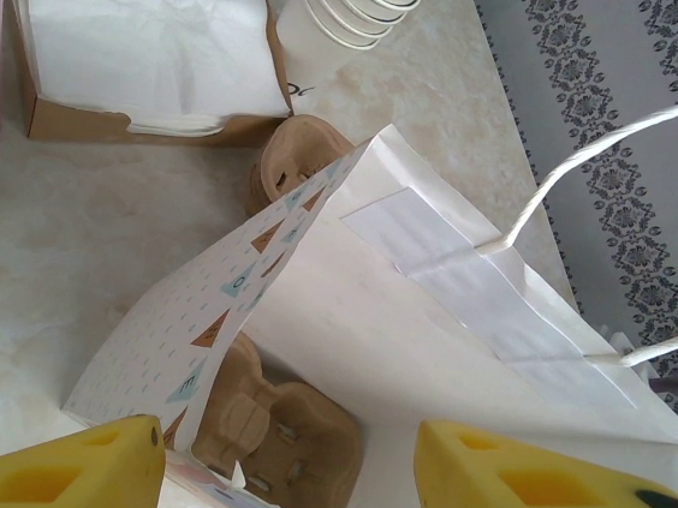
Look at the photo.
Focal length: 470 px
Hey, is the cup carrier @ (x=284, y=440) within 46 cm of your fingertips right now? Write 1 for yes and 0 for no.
1
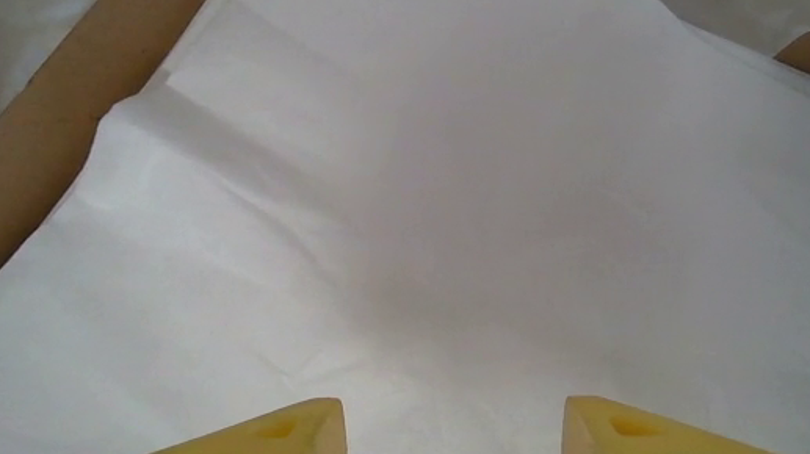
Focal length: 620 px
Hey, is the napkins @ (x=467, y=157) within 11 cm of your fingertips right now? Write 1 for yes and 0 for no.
1
